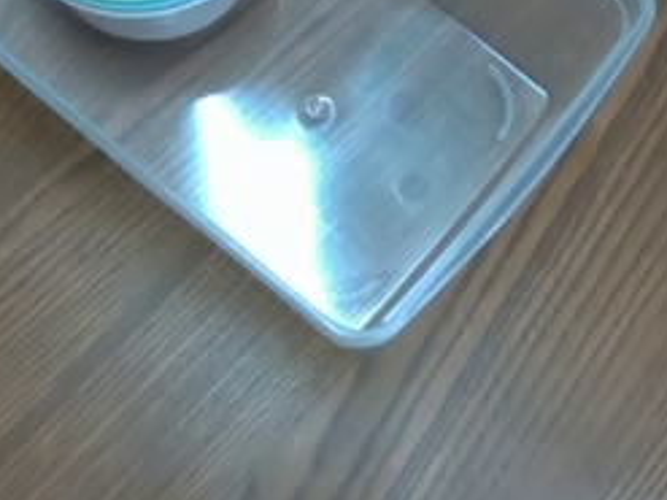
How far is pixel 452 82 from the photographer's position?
425mm

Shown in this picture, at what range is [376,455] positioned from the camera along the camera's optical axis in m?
0.384

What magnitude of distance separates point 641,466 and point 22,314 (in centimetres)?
28.2

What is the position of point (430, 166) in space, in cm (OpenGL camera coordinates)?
(4.6, 4.0, -41.5)

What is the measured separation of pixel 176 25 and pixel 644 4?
0.199m

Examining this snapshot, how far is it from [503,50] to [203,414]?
22.1 centimetres

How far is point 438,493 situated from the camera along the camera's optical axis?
38.1 centimetres

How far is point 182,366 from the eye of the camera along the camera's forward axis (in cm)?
38.9

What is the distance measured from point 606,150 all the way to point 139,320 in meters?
0.234

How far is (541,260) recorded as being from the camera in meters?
0.407

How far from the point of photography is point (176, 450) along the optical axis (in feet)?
1.250

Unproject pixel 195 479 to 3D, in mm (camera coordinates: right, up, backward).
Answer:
(-59, -98, -378)

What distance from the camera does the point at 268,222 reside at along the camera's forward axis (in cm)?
40.6

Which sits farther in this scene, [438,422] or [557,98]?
[557,98]

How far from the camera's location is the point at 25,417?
1.252ft

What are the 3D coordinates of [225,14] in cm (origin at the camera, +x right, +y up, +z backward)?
(-5.3, 11.5, -42.9)

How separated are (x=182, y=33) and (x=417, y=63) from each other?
0.113 m

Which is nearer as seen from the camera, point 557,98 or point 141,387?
point 141,387

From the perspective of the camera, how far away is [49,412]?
0.383m

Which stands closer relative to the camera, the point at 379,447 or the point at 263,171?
the point at 379,447

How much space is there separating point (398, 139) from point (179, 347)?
140 mm
